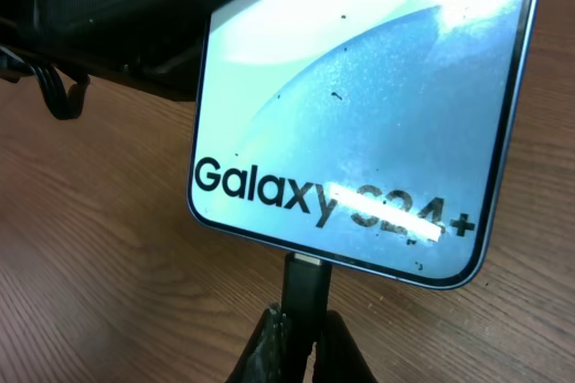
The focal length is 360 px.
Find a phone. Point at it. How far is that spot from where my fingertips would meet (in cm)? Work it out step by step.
Where the fingertips would meet: at (312, 329), depth ≈ 9.5 cm
Phone: at (357, 97), depth ≈ 7.5 cm
Ahead = object depth - fingertip depth = 7.5 - 9.5 = -2.0 cm
Right of the fingertips ≈ 0.9 cm
Down from the fingertips ≈ -5.6 cm
Distance = √(ahead² + right² + down²) = √((-2.0)² + 0.9² + (-5.6)²) = 6.0 cm
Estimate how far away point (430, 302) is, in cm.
27.8
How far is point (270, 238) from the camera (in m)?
0.08
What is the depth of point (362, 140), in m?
0.07
